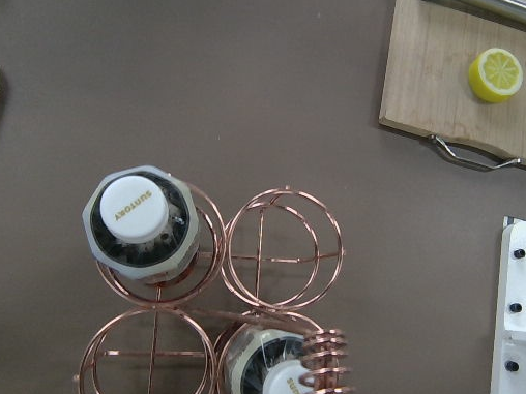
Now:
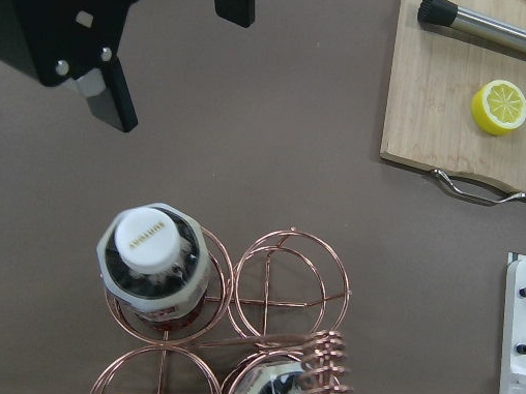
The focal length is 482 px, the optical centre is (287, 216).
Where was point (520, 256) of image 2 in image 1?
[515, 220]
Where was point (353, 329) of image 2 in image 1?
[348, 287]
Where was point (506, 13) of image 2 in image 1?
out of view
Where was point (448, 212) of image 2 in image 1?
[445, 176]
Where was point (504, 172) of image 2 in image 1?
[500, 138]
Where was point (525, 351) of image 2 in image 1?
[518, 309]
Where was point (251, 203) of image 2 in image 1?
[253, 165]
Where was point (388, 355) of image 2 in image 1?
[385, 311]
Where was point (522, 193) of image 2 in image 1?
[517, 159]
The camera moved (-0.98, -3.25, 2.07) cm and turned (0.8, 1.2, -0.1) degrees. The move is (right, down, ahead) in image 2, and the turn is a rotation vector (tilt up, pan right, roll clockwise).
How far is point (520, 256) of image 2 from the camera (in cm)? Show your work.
Match in image 1: (515, 220)
Lens distortion: small
With the camera's turn undone = (515, 220) rotated by (-0.8, -1.2, 0.1) degrees = (503, 227)
Parallax in y = 227 - 256 = -29 px
Pixels from centre = 227 - 216 = 11 px
Depth = (focal length × move down - pixels from centre × move ahead) / parallax = (482 × (-3.25) - 11 × 2.07) / (-29) = (-1566.5 - 22.77) / (-29) = -1589.27 / (-29) = 54.8 cm
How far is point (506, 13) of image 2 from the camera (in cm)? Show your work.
Match in image 1: out of view, so can't triangulate
Depth by eye ≈ 59.6 cm
